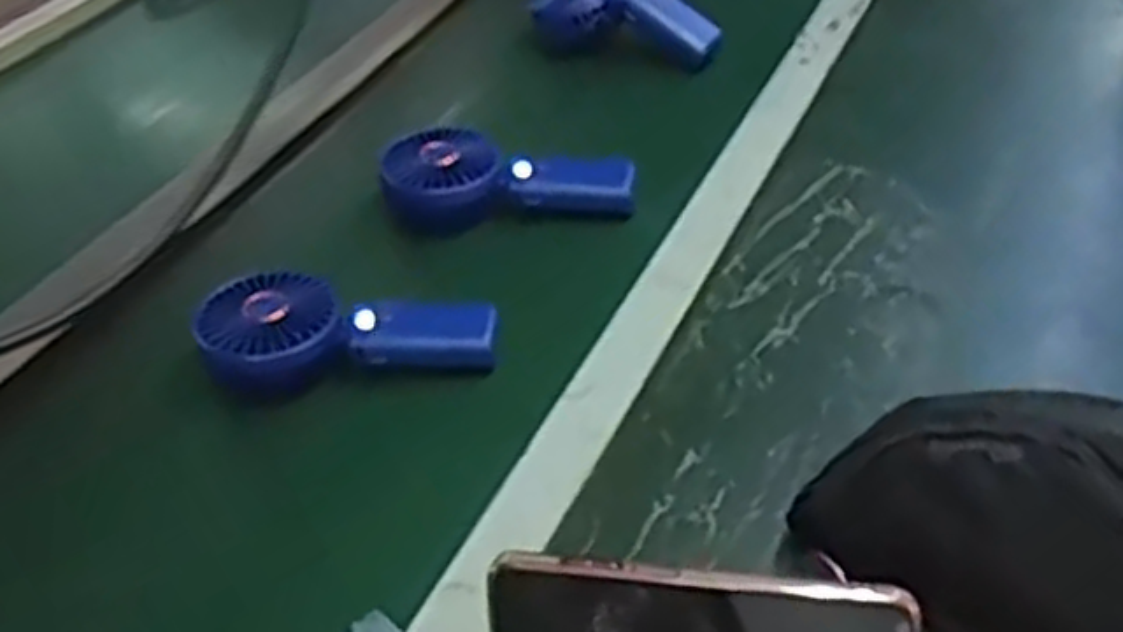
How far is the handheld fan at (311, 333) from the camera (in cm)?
73.1
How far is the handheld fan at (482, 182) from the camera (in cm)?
84.9
